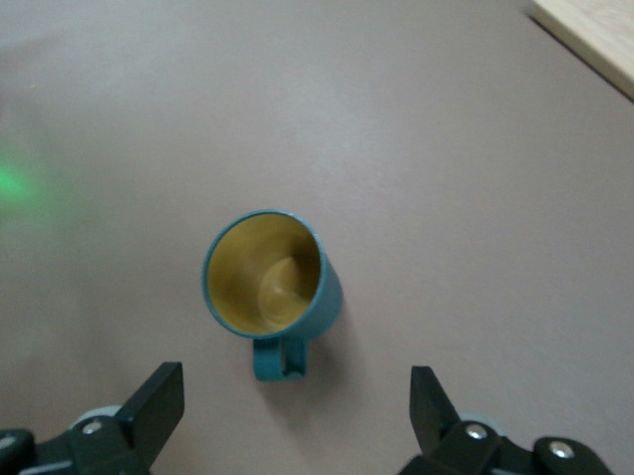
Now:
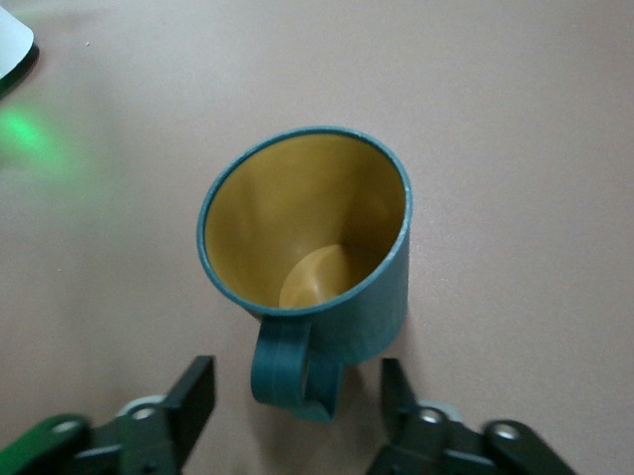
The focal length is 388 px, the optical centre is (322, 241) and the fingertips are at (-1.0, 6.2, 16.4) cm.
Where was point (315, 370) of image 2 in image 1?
[289, 348]
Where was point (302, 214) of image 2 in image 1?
[261, 249]
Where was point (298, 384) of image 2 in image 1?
[281, 369]
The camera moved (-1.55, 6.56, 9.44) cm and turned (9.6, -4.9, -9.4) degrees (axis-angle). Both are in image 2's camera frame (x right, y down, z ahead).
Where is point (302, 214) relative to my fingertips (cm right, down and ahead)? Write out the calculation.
Same point in image 1: (261, 249)
Lens distortion: small
With the camera's turn undone = (261, 249) rotated by (-9.6, 4.9, 9.4) degrees = (288, 307)
Disparity in y = 307 - 214 = 93 px
Pixels from centre = 307 - 241 = 66 px
Depth = (focal length * move down - pixels from centre * move ahead) / disparity = (388 * 6.56 - 66 * 9.44) / 93 = (2545.28 - 623.04) / 93 = 1922.24 / 93 = 20.7 cm
Right of the camera = (x - centre x) * depth / focal length = (302 - 322) * 20.7 / 388 = -1.1 cm
Down from the camera = (y - centre y) * depth / focal length = (214 - 241) * 20.7 / 388 = -1.4 cm
Offset = (right, down, depth) - fingertips = (-1.1, -1.4, 20.7) - (-1.0, 6.2, 16.4) = (-0.1, -7.6, 4.3) cm
Would the fingertips close on that exact spot? no
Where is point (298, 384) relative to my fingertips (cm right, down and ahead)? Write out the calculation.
Same point in image 1: (281, 369)
Lens distortion: small
With the camera's turn undone = (281, 369) rotated by (-9.6, 4.9, 9.4) degrees = (285, 438)
Disparity in y = 438 - 384 = 54 px
Pixels from centre = 438 - 241 = 197 px
Depth = (focal length * move down - pixels from centre * move ahead) / disparity = (388 * 6.56 - 197 * 9.44) / 54 = (2545.28 - 1859.68) / 54 = 685.6 / 54 = 12.7 cm
Right of the camera = (x - centre x) * depth / focal length = (298 - 322) * 12.7 / 388 = -0.8 cm
Down from the camera = (y - centre y) * depth / focal length = (384 - 241) * 12.7 / 388 = 4.7 cm
Offset = (right, down, depth) - fingertips = (-0.8, 4.7, 12.7) - (-1.0, 6.2, 16.4) = (0.2, -1.5, -3.7) cm
Would the fingertips close on that exact spot? maybe
